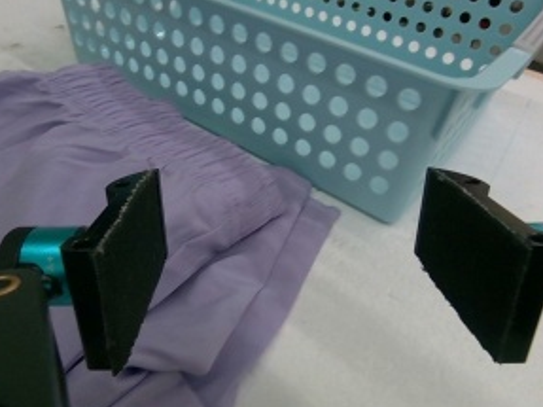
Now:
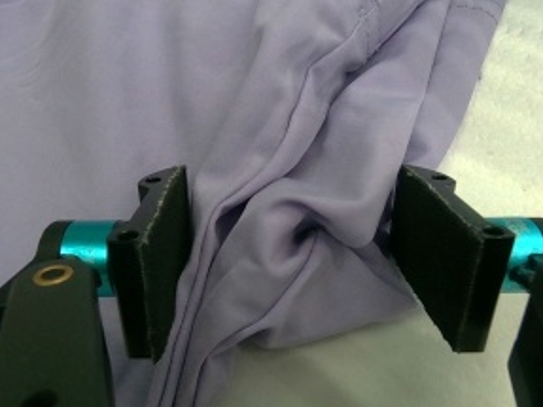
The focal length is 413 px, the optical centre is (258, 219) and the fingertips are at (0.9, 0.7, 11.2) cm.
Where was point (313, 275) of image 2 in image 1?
[143, 394]
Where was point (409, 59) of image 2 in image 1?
[257, 257]
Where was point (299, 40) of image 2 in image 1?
[180, 223]
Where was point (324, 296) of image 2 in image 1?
out of view
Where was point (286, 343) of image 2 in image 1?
out of view
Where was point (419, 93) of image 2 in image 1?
[259, 282]
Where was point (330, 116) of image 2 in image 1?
[194, 280]
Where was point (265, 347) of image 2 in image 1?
out of view
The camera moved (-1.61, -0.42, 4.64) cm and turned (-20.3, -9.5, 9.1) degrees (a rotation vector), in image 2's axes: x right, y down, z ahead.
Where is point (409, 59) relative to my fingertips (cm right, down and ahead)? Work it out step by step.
In image 1: (257, 257)
Lens distortion: small
With the camera's turn undone = (257, 257) rotated by (20.3, 9.5, -9.1) degrees = (322, 102)
Parallax in x = 322 - 409 = -87 px
Pixels from centre = 322 - 258 = 64 px
Depth = (focal length * move right - pixels from centre * move ahead) / parallax = (413 * (-1.61) - 64 * 4.64) / (-87) = (-664.93 - 296.96) / (-87) = -961.89 / (-87) = 11.1 cm
Right of the camera = (x - centre x) * depth / focal length = (409 - 258) * 11.1 / 413 = 4.1 cm
Down from the camera = (y - centre y) * depth / focal length = (59 - 219) * 11.1 / 413 = -4.3 cm
From the fingertips = (right, down, depth) - fingertips = (4.1, -4.3, 11.1) - (0.9, 0.7, 11.2) = (3.2, -5.0, -0.1) cm
Between the fingers? no
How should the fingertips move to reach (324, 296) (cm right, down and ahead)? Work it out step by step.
In image 1: out of view, so can't triangulate
Depth by eye ~ 9.0 cm
Right of the camera = (x - centre x) * depth / focal length = (324 - 258) * 9.0 / 413 = 1.4 cm
Down from the camera = (y - centre y) * depth / focal length = (296 - 219) * 9.0 / 413 = 1.7 cm
From the fingertips = (right, down, depth) - fingertips = (1.4, 1.7, 9.0) - (0.9, 0.7, 11.2) = (0.5, 1.0, -2.2) cm
Between the fingers? yes
